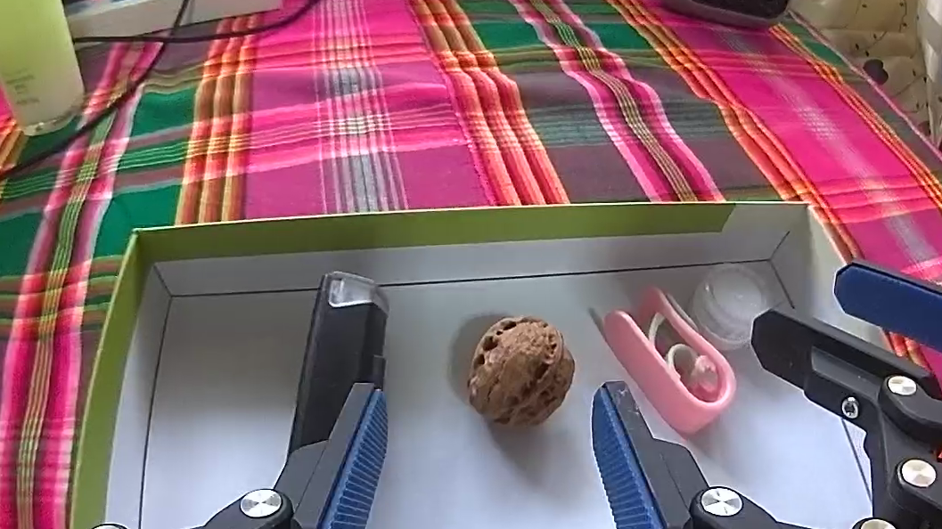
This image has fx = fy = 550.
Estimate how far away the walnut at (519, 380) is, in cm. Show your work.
Real size ≈ 3.1 cm
Edges: (508, 426), (535, 317)
Apparent size = sqrt((535 - 508)^2 + (426 - 317)^2) = 112 px
Depth = focal length * real size / apparent size = 550 * 3.1 / 112 = 15.2 cm
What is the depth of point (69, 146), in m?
0.218
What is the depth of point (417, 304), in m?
0.181
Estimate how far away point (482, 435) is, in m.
0.155
